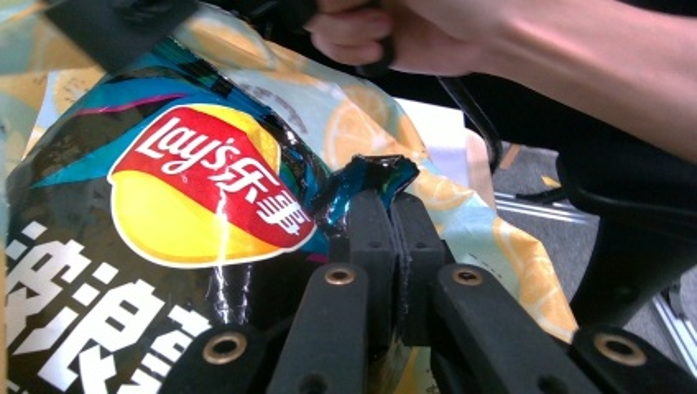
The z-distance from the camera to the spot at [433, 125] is 34 cm.
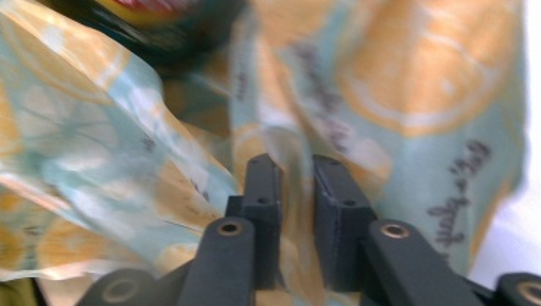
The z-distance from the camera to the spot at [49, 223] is 18 cm.
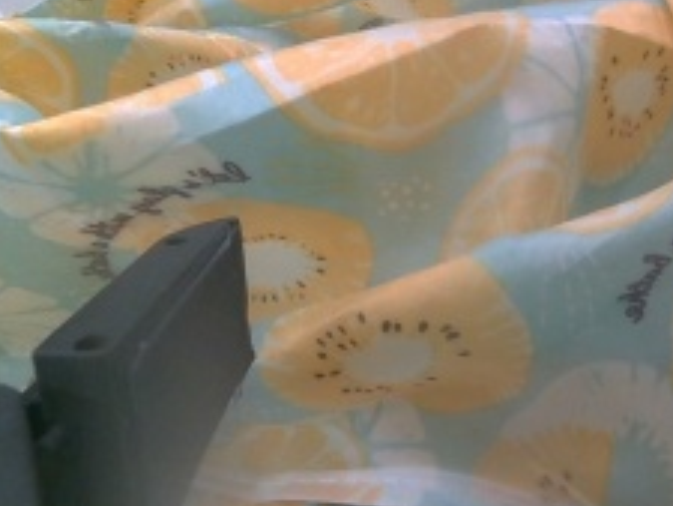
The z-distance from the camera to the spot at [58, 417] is 7 cm.
